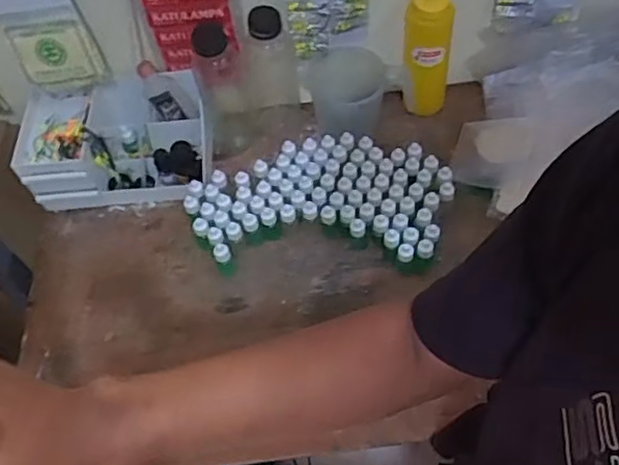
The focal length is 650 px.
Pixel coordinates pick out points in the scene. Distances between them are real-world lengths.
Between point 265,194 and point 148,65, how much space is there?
0.23 metres

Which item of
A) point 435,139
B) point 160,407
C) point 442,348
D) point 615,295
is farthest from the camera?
point 435,139

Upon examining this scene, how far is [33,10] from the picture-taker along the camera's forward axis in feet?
2.41

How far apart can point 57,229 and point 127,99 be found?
0.640 ft

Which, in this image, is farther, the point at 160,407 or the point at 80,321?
the point at 80,321

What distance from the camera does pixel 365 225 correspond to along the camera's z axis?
780 mm

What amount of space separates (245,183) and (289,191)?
0.197 feet

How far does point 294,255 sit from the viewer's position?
32.40 inches

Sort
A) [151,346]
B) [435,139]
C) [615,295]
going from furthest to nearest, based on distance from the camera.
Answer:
[435,139] > [151,346] > [615,295]

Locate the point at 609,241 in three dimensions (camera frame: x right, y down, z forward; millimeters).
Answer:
(128, 4, 274)

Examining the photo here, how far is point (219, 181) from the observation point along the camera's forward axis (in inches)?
32.67

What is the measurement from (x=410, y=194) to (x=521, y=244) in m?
0.45

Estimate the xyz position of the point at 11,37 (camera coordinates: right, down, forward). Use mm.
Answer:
(-349, -229, 764)

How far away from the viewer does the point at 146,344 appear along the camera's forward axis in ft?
2.54

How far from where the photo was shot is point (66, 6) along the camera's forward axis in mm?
736

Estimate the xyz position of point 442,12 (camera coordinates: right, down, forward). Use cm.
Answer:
(15.8, -26.1, 76.0)

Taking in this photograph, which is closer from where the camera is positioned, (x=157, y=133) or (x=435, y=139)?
(x=157, y=133)

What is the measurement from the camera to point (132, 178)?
879mm

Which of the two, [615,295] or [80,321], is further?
[80,321]

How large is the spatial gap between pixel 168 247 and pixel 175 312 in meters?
0.10

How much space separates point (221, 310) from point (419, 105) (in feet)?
1.27

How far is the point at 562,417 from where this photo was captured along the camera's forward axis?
1.000 ft

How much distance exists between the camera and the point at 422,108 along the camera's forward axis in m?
0.90
